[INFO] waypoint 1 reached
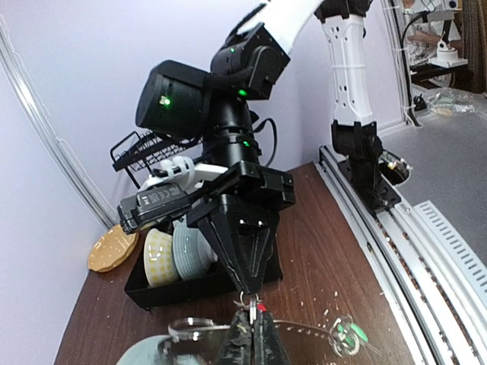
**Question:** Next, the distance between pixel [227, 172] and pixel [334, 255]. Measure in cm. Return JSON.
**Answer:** {"result_cm": 28.1}

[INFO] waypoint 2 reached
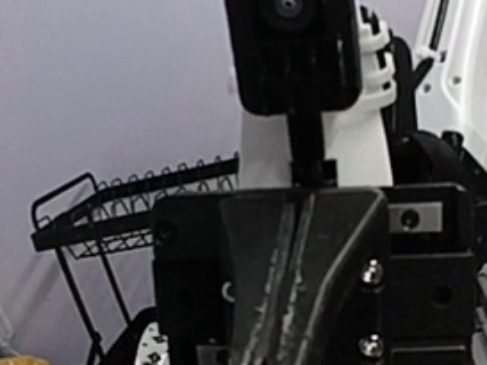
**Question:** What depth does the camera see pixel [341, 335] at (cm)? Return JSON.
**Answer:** {"result_cm": 15.4}

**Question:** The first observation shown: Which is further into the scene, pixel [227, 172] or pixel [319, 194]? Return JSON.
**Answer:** {"result": "pixel [319, 194]"}

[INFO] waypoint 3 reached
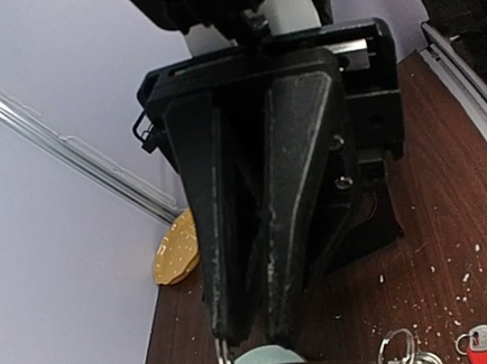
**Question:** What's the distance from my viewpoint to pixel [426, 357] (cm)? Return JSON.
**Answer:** {"result_cm": 29.9}

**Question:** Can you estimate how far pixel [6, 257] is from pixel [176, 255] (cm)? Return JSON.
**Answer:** {"result_cm": 36.3}

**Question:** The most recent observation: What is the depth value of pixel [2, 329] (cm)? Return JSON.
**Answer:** {"result_cm": 52.3}

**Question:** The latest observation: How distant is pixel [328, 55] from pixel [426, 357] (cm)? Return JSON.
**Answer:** {"result_cm": 31.2}

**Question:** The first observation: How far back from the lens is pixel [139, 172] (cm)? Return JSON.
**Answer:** {"result_cm": 67.8}

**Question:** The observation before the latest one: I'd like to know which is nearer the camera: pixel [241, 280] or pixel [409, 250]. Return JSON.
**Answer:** {"result": "pixel [241, 280]"}

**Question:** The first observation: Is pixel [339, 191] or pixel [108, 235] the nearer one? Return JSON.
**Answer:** {"result": "pixel [339, 191]"}

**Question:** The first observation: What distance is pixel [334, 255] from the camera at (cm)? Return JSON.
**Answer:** {"result_cm": 40.4}

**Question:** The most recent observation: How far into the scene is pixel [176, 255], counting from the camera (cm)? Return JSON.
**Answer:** {"result_cm": 81.2}

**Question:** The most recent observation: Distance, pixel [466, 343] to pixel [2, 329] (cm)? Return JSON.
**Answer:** {"result_cm": 67.4}

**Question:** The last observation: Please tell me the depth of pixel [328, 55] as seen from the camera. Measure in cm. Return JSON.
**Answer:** {"result_cm": 11.4}

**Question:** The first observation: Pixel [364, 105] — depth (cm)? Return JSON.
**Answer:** {"result_cm": 39.8}

